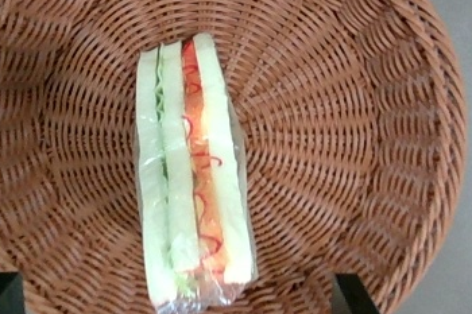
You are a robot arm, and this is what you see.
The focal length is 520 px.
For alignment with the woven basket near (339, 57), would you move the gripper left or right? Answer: right
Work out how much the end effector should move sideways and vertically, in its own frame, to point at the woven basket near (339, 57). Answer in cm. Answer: right 8.7 cm, up 6.0 cm
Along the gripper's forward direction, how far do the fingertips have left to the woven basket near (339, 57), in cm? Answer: 17.3 cm
